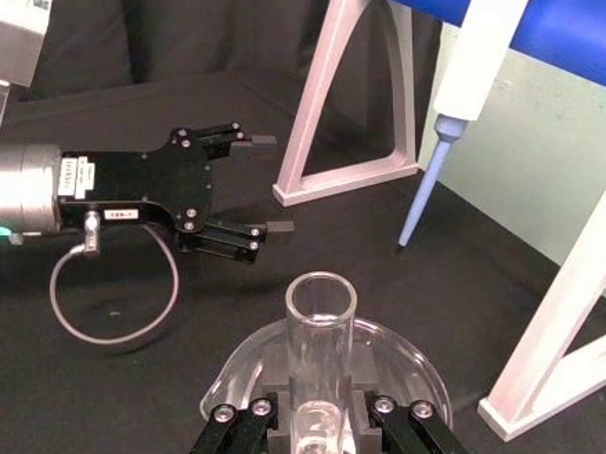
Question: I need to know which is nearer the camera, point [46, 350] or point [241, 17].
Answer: point [46, 350]

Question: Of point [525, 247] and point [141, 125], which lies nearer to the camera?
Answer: point [525, 247]

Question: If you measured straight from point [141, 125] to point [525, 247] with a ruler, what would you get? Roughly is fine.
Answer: ~453 mm

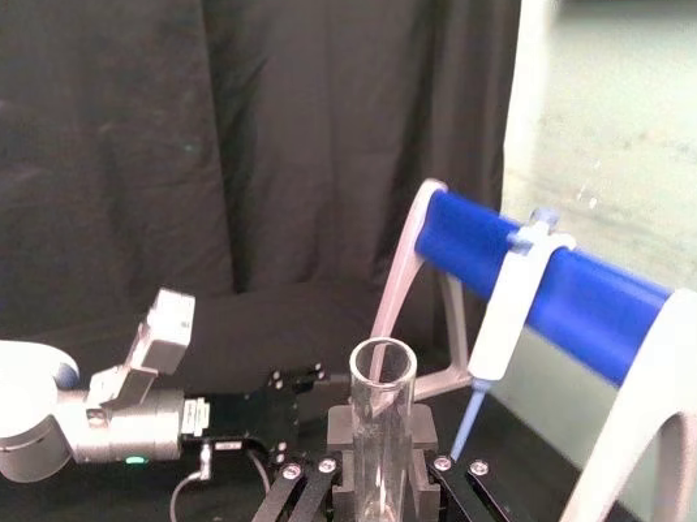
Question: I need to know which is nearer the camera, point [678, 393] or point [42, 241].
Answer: point [678, 393]

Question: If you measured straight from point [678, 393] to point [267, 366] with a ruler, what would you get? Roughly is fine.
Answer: ~494 mm

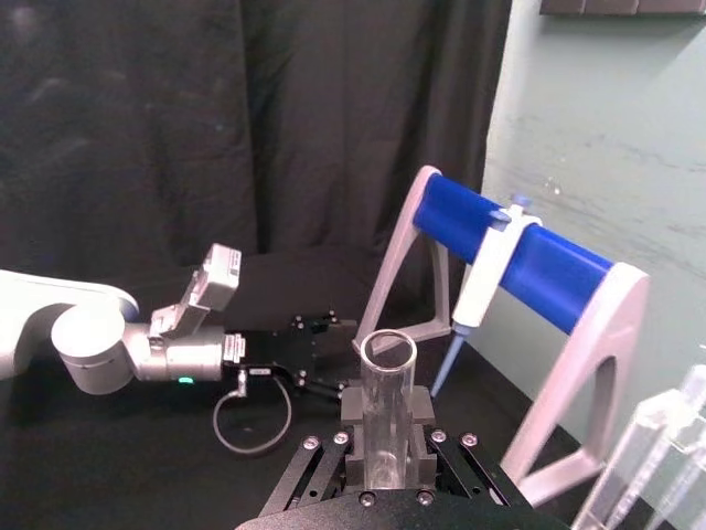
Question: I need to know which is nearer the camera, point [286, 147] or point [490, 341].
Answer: point [286, 147]

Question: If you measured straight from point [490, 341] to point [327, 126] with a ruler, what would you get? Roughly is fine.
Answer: ~639 mm

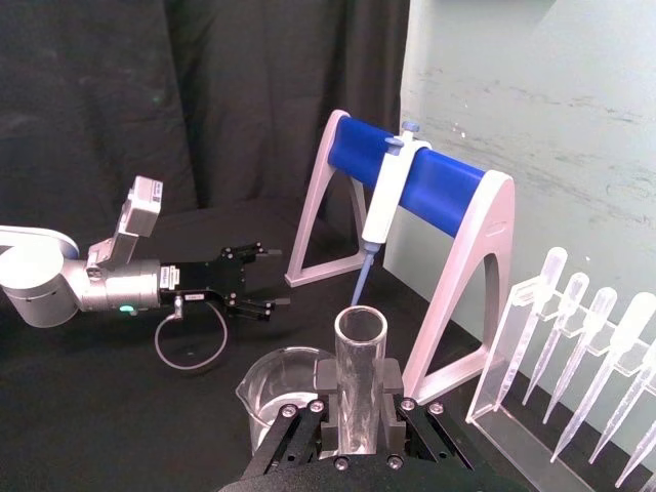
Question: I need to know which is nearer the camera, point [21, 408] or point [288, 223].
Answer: point [21, 408]

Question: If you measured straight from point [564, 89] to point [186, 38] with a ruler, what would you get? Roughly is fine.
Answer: ~670 mm

